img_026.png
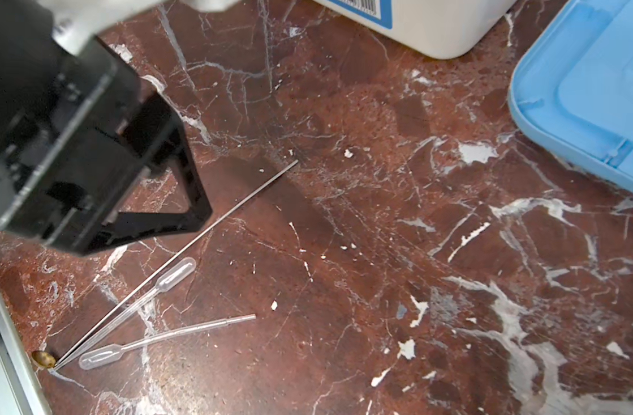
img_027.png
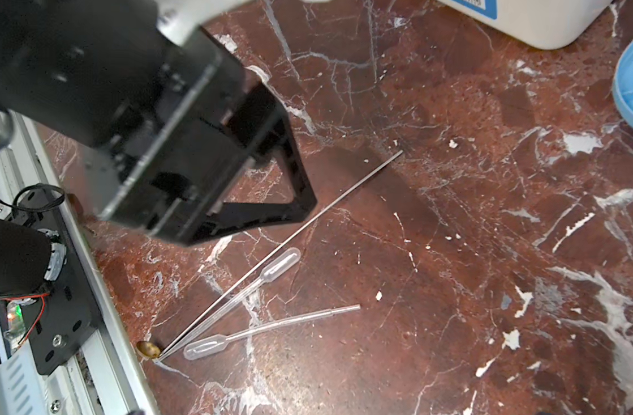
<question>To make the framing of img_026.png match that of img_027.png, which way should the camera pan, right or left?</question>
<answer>left</answer>
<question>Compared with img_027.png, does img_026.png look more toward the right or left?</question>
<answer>right</answer>
